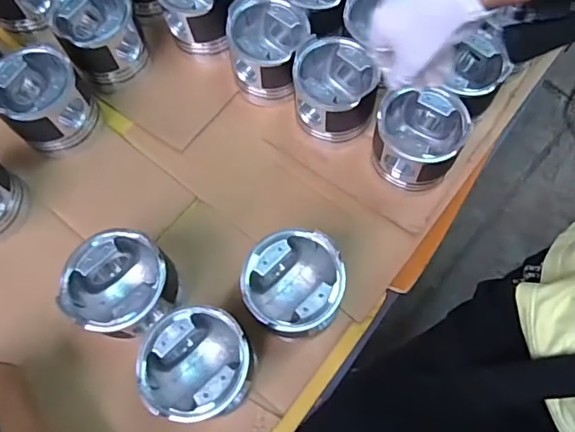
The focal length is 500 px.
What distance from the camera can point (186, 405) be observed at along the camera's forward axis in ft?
1.61

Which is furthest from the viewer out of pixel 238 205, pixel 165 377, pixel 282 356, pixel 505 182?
pixel 505 182

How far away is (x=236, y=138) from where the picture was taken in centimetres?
65.0

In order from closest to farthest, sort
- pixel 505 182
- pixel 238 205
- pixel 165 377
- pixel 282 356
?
pixel 165 377
pixel 282 356
pixel 238 205
pixel 505 182

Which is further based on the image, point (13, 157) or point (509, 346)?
point (13, 157)

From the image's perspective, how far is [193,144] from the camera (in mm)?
648

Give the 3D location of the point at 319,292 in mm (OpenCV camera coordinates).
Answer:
(32, 71, 482)

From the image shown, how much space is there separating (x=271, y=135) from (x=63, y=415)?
383 mm

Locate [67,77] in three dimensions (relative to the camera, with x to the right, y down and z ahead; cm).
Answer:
(-25.1, -16.0, 58.2)

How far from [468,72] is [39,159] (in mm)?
544

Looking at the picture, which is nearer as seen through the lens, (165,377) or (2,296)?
(165,377)

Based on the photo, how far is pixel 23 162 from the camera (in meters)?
0.64

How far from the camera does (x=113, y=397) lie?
0.55m

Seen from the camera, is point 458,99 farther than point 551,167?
No

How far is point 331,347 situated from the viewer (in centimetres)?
56.3

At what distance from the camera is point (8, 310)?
1.862ft

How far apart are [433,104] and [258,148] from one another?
0.23 meters

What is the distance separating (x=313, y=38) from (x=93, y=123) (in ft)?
1.00

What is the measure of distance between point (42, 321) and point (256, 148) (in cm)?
31.1

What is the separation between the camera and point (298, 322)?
1.547 feet

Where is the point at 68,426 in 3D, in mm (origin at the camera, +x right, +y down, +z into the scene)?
(-214, 205, 522)

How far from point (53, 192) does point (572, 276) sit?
1.871ft

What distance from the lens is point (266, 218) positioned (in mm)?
606
